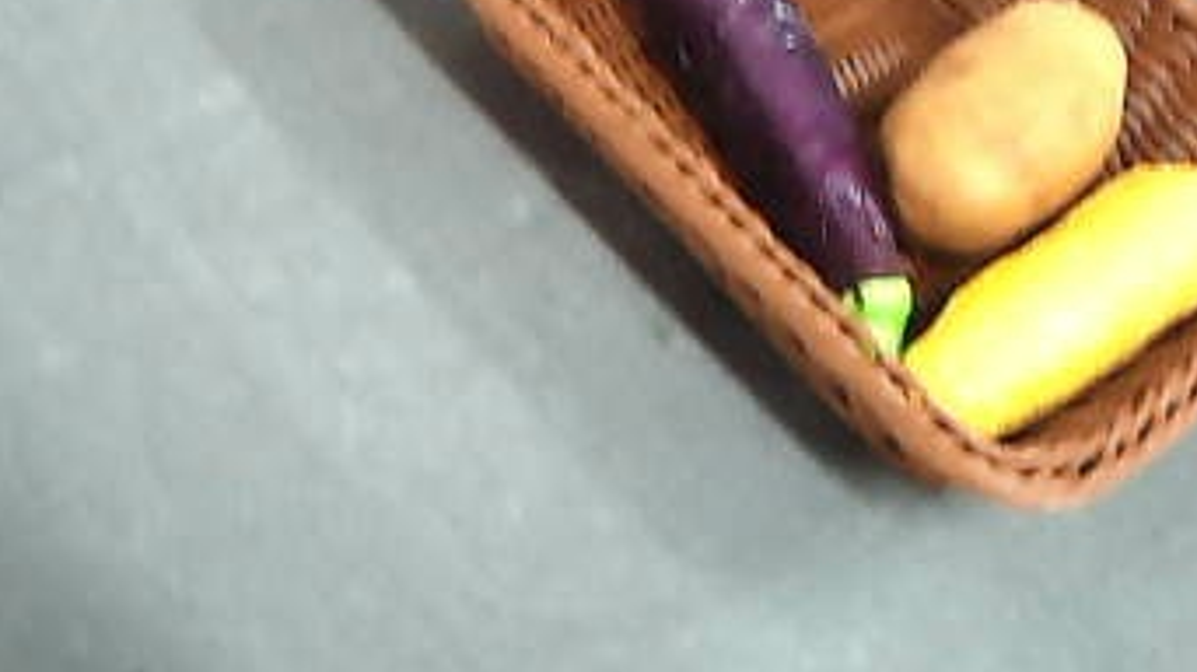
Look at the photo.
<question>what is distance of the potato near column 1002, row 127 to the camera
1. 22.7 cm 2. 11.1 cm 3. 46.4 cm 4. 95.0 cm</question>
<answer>3. 46.4 cm</answer>
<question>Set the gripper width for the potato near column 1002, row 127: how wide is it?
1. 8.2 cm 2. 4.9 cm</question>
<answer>1. 8.2 cm</answer>
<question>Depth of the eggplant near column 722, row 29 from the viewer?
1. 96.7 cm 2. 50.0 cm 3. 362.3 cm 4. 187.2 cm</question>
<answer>2. 50.0 cm</answer>
